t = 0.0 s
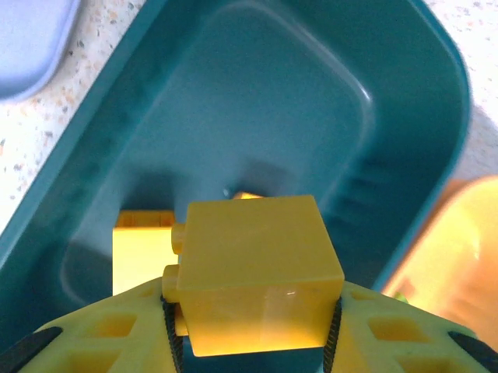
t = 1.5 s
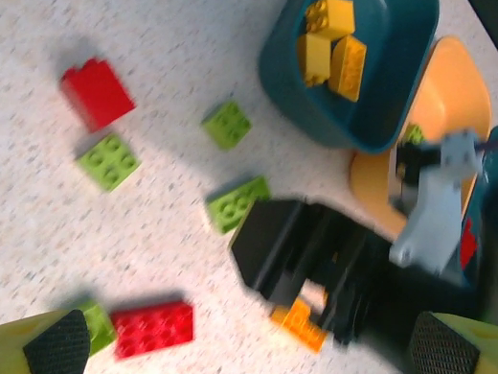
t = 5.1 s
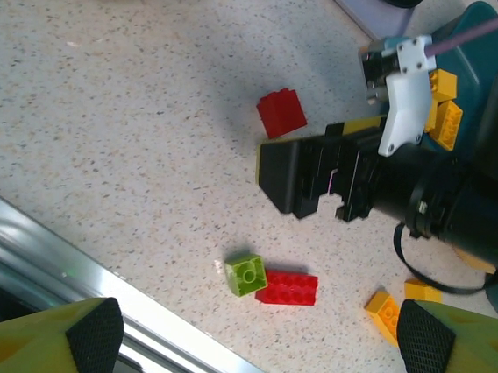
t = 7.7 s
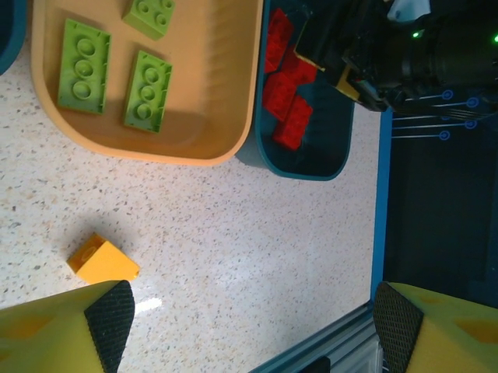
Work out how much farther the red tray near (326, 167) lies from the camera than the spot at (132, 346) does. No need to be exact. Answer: Approximately 4 in
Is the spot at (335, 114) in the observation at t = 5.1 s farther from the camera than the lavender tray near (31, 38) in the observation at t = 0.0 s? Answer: Yes
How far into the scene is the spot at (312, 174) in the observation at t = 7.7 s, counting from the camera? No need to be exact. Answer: Approximately 14 in
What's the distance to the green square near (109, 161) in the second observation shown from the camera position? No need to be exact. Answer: Approximately 10 in
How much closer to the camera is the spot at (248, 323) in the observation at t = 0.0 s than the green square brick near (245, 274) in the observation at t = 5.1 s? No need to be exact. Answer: 10 in
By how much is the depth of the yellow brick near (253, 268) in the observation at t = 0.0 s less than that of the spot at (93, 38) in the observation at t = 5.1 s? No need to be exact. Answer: 9 in
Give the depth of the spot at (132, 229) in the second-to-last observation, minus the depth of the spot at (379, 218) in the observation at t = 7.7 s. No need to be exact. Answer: -12 in
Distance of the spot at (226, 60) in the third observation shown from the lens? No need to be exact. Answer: Approximately 14 in
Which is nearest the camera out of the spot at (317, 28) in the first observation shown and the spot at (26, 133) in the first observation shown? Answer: The spot at (26, 133) in the first observation shown
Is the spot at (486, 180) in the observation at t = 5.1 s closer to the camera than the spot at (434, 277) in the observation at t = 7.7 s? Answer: Yes
